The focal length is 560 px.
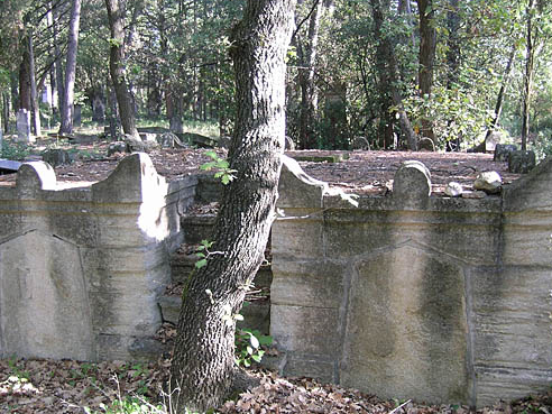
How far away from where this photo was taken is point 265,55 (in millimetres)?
3980

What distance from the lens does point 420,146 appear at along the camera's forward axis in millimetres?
11581

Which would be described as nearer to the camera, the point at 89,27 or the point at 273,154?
the point at 273,154

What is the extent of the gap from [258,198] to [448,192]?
4.92 ft

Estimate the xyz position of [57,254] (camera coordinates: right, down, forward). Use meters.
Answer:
(-2.03, 0.44, 5.12)

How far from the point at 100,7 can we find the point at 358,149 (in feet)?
73.6

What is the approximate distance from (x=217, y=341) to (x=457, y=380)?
199 cm

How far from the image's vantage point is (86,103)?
147 feet

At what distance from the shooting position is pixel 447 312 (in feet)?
14.7

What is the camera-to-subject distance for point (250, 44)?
3962 millimetres

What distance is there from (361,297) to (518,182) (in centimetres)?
149

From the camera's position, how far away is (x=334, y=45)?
18401 mm

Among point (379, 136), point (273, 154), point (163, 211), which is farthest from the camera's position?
point (379, 136)

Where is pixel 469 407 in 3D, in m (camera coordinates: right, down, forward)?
(1.55, 1.61, 4.50)

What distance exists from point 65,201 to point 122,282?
889 millimetres

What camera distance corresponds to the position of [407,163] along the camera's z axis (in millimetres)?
4422

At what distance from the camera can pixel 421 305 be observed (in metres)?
4.52

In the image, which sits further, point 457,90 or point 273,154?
point 457,90

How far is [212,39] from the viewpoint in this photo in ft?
59.8

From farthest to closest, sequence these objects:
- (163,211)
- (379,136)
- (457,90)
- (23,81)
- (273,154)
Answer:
(23,81), (379,136), (457,90), (163,211), (273,154)

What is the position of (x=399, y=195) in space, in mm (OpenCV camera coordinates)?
(960, -86, 4373)

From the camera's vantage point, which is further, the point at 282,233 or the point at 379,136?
the point at 379,136

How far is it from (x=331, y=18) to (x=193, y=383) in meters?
17.0
